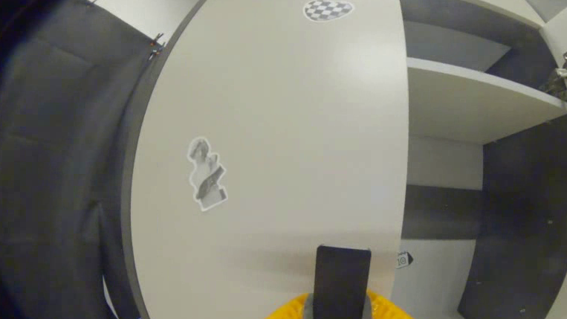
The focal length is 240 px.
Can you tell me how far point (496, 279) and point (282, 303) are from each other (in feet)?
1.334

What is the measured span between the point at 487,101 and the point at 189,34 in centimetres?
36.2

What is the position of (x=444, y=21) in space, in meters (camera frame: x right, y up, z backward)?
(0.219, 0.250, -0.239)

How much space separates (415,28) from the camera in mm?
285

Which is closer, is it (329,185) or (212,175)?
(329,185)

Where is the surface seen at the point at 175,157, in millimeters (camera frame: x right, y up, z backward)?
(-98, 4, -197)

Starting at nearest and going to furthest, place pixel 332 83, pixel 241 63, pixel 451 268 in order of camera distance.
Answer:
pixel 332 83
pixel 241 63
pixel 451 268

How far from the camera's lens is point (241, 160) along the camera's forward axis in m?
0.179

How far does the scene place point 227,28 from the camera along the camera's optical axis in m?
0.216

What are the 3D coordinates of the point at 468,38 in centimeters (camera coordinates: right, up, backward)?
(28.4, 24.7, -25.5)

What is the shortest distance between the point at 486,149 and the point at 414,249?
289 mm

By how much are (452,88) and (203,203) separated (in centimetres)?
26.8

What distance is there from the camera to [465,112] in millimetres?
242

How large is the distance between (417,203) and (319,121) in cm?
35.2

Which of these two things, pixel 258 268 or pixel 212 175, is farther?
pixel 212 175

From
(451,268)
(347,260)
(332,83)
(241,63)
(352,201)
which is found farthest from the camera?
(451,268)

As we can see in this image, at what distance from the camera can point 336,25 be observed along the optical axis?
0.602ft

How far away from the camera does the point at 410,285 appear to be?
1.241ft

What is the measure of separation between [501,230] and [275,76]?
45.8 centimetres

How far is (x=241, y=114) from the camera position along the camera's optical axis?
0.187 m

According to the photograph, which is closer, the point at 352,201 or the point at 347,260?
the point at 347,260

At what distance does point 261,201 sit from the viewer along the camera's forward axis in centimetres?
17.0

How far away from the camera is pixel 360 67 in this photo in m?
0.169
